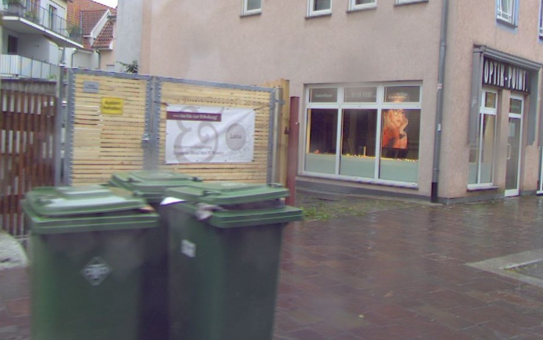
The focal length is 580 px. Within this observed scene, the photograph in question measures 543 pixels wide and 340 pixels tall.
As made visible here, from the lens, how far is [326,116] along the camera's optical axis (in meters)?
17.7

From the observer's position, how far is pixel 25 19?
92.9 feet

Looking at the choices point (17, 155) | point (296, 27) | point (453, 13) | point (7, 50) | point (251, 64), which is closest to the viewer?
point (17, 155)

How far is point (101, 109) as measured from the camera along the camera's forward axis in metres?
6.85

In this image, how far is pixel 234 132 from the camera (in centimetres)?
824

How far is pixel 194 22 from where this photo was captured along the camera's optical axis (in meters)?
15.9

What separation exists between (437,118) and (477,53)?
1.54 metres

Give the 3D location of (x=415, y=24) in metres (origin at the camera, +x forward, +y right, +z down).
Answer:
(11.57, 2.80, -2.75)

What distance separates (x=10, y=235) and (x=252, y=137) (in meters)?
3.68

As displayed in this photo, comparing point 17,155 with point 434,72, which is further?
point 434,72

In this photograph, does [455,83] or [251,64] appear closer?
[455,83]

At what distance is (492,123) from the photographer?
1288cm

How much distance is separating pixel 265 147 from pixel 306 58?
202 inches

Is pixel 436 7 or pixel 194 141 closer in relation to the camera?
pixel 194 141

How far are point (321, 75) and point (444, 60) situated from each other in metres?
2.84

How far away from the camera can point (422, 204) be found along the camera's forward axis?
37.1ft

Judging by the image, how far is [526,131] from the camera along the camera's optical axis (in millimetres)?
14089

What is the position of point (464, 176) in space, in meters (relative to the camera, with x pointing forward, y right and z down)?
(12.13, 3.85, 0.11)

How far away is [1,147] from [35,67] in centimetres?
2655

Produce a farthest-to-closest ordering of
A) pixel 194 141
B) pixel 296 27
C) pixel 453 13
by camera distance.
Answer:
pixel 296 27 > pixel 453 13 > pixel 194 141

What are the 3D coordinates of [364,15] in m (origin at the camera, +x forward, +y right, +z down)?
(12.31, 1.95, -3.14)

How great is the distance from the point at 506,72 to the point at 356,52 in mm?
3415

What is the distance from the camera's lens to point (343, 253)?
12.9m
